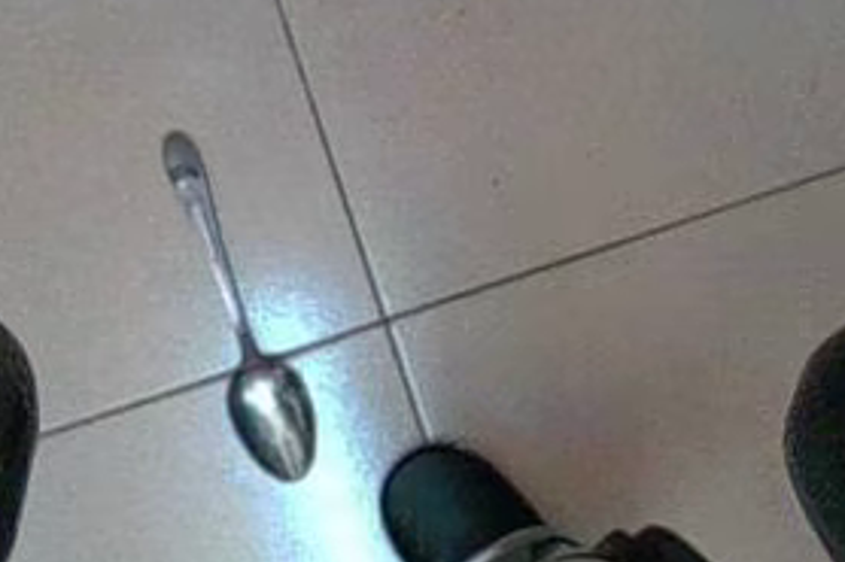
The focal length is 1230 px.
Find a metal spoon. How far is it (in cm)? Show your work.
Pixel: (265, 414)
Opposite edges: (163, 140), (299, 482)
Size in pixels = sqrt((299 - 163)^2 + (482 - 140)^2) = 368 px
Real size ≈ 19.6 cm
Distance from the camera = focal length * real size / size in pixels = 1230 * 19.6 / 368 = 65.5 cm
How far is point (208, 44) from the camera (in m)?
0.655
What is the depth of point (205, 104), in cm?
65.5
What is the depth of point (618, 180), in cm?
64.0
